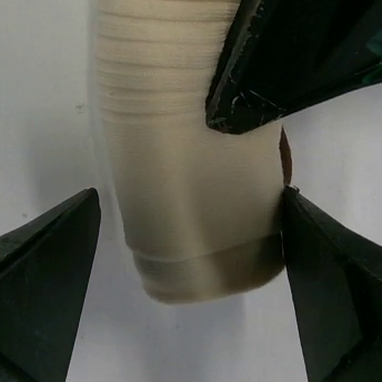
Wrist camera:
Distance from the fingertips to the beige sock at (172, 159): 1.0 in.
